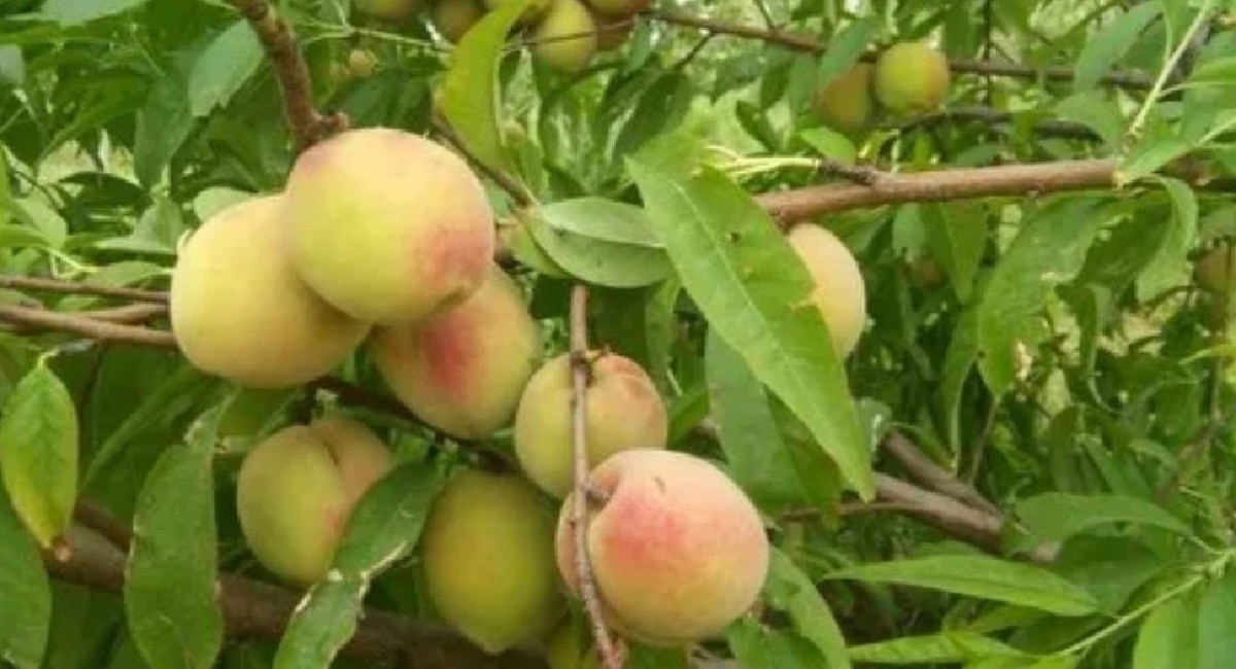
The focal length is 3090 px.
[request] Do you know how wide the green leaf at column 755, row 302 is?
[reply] 1.2 in
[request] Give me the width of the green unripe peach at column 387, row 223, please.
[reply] 2.3 in
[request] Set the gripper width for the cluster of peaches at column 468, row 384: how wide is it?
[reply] 7.2 in
